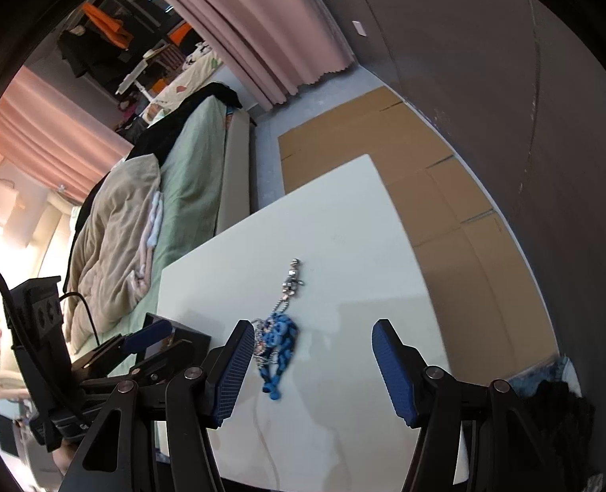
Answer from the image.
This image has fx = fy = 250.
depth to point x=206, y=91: 1.044 metres.
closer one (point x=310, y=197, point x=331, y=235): Point x=331, y=235.
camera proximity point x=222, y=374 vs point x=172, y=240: Point x=222, y=374.
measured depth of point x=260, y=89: 1.327 metres.
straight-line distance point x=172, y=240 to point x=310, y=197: 0.397 metres.
